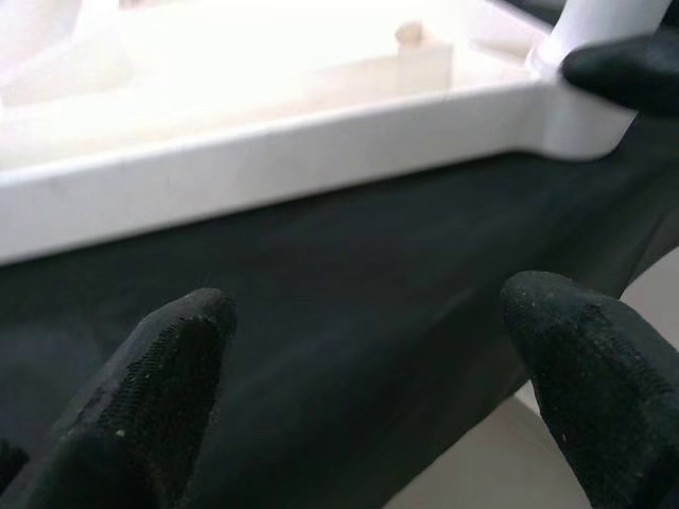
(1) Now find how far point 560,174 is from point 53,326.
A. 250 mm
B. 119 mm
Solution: A
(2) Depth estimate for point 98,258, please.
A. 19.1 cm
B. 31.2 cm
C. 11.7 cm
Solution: A
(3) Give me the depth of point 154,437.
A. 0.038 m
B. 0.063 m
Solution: B
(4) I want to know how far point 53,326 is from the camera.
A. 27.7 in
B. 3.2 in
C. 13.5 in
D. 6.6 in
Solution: D
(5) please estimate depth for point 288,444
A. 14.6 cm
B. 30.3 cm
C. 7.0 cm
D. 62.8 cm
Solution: A
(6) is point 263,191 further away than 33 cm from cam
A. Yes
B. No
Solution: B
